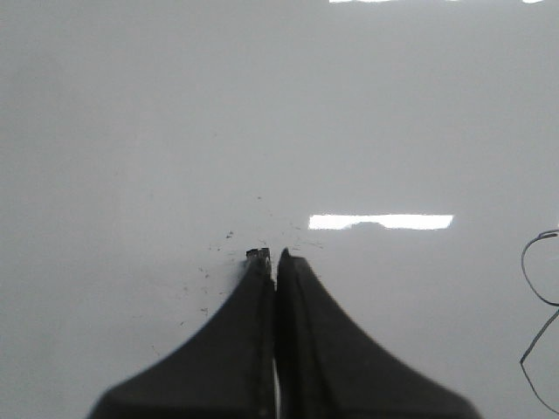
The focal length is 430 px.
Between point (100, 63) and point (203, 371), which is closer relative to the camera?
point (203, 371)

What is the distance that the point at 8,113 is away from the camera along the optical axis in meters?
0.386

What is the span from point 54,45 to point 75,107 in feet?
0.203

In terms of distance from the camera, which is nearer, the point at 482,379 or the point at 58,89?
the point at 482,379

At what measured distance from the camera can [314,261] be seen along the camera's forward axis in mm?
371

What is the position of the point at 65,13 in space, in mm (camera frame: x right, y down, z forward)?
(-196, -161, 394)

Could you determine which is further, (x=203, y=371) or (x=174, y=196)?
(x=174, y=196)

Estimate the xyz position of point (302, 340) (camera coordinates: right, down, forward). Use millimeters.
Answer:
(4, 27, 77)

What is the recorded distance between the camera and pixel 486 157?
379 mm

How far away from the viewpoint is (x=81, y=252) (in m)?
0.371

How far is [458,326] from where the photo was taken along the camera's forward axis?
0.365 m

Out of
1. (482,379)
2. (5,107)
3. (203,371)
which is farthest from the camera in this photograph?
(5,107)

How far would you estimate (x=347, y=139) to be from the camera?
1.251 feet

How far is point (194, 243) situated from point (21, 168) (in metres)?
0.167

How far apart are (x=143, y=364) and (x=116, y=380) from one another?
0.026 metres

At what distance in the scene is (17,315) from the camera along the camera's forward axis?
366 mm

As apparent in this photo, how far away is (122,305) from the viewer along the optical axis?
36.6 centimetres

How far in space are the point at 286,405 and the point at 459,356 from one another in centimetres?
33.4

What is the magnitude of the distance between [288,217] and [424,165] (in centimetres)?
12.9

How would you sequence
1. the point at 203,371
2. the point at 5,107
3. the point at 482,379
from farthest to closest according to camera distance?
1. the point at 5,107
2. the point at 482,379
3. the point at 203,371

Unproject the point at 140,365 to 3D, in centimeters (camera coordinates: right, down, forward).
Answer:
(-11.7, 14.7, 36.1)

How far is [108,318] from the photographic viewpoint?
1.198 feet

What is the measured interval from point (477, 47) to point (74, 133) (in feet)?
1.207
